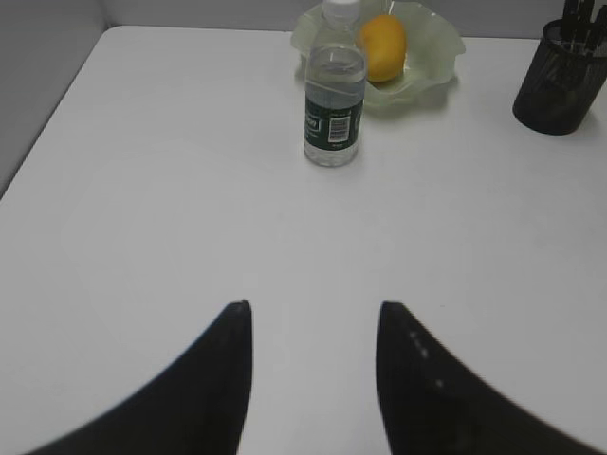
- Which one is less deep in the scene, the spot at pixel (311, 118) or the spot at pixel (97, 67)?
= spot at pixel (311, 118)
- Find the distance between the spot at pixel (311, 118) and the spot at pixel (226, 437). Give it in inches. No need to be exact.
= 15
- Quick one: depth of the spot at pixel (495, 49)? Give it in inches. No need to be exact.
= 26
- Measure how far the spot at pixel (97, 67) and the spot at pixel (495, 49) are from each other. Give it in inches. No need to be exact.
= 21
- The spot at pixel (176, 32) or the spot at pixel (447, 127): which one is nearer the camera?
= spot at pixel (447, 127)
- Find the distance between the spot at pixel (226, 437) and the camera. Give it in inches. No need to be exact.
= 4
